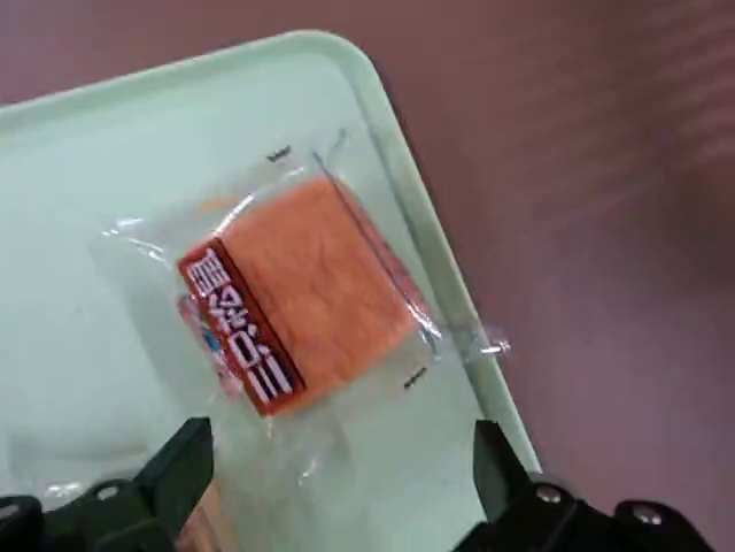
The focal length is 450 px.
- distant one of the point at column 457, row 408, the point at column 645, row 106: The point at column 645, row 106
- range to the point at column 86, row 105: 21.0 centimetres
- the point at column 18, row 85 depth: 21.3 centimetres
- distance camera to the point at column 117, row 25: 22.3 centimetres
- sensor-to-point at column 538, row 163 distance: 22.8 centimetres
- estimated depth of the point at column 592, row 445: 20.5 centimetres
